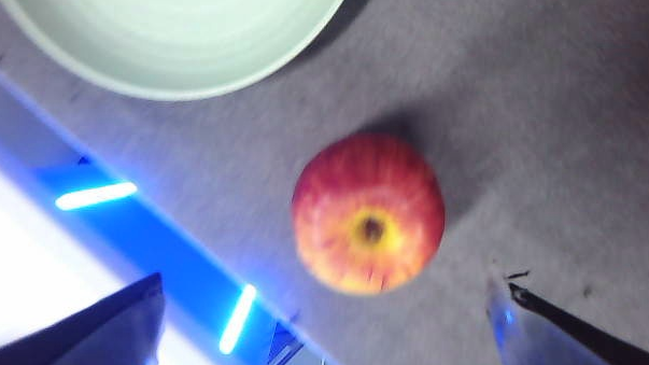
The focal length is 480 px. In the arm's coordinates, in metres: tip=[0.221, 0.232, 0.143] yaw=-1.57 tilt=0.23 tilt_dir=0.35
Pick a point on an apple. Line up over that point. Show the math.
Apple: at (369, 211)
Going straight down, the gripper lands at: (342, 226)
Error right in the picture ≈ 0.012 m
Error up in the picture ≈ 0.007 m
Picture right, in the arm's axes = (cos(yaw), sin(yaw)) = (cos(-1.57), sin(-1.57)) = (0.001, -1.000)
Picture up, in the arm's axes = (-sin(yaw), cos(yaw)) = (1.000, 0.001)
Move = error right × picture right + error up × picture up = 0.012 × (0.001, -1.000) + 0.007 × (1.000, 0.001) = (0.007, -0.012) m
Target = tip + move = (0.221, 0.232) + (0.007, -0.012) = (0.228, 0.220) m
Length of the move = √(0.007² + (-0.012)²) = 0.014 m
Lined up before moving (within 0.02 m)? 0.014 < 0.02, so yes
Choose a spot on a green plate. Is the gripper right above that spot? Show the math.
Green plate: at (182, 12)
Going straight down, the gripper lands at: (342, 226)
Error right in the picture ≈ -0.087 m
Error up in the picture ≈ 0.099 m
Picture right, in the arm's axes = (cos(yaw), sin(yaw)) = (cos(-1.57), sin(-1.57)) = (0.001, -1.000)
Picture up, in the arm's axes = (-sin(yaw), cos(yaw)) = (1.000, 0.001)
Move = error right × picture right + error up × picture up = -0.087 × (0.001, -1.000) + 0.099 × (1.000, 0.001) = (0.099, 0.087) m
Target = tip + move = (0.221, 0.232) + (0.099, 0.087) = (0.320, 0.319) m
Length of the move = √(0.099² + 0.087²) = 0.132 m
Lined up (within 0.02 m)? 0.132 ≥ 0.02, so no
